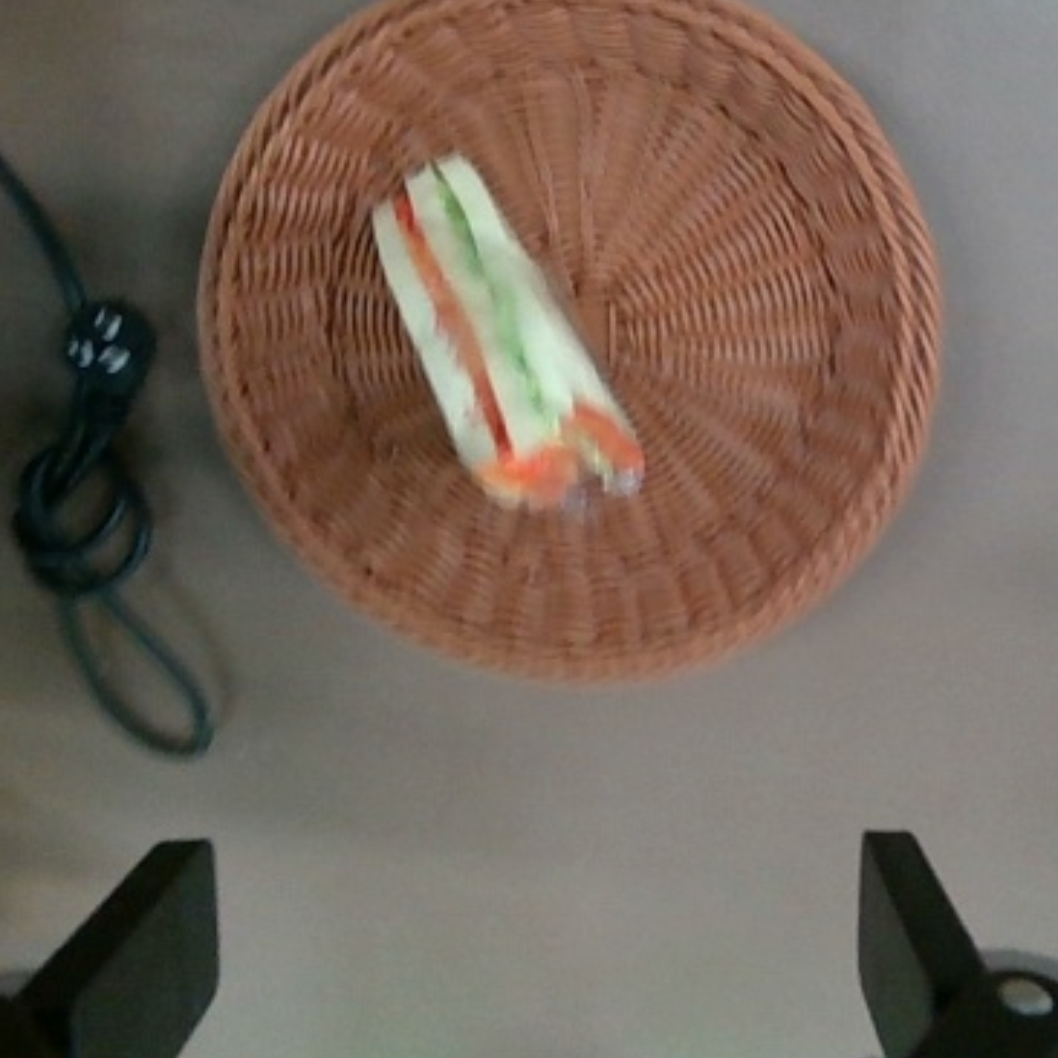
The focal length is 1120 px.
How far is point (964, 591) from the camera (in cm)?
53.2
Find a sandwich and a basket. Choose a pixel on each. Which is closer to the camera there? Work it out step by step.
Sandwich: pixel (507, 362), depth ≈ 39.2 cm
Basket: pixel (750, 232), depth ≈ 47.5 cm
Depths: 39.2 < 47.5
Answer: sandwich
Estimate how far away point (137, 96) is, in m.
0.47
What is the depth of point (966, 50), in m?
0.47
